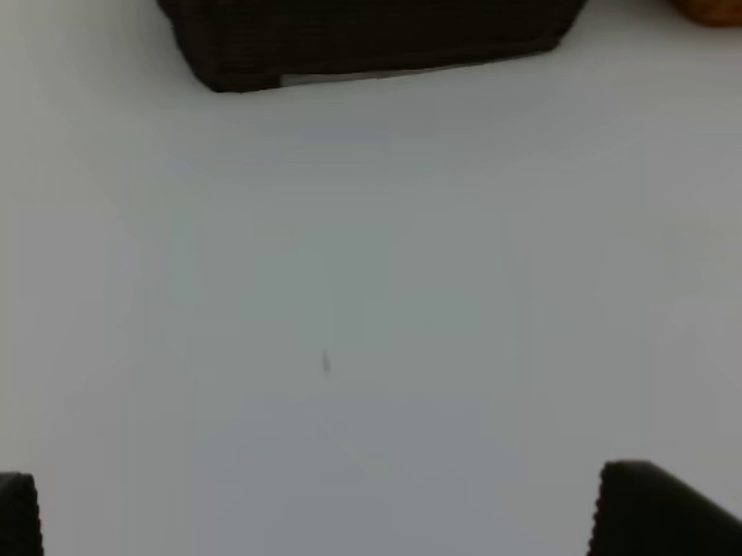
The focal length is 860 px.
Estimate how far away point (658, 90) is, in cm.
53.3
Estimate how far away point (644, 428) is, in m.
0.398
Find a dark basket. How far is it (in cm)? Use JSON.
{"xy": [371, 22], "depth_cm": 49.5}
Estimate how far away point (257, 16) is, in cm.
47.4
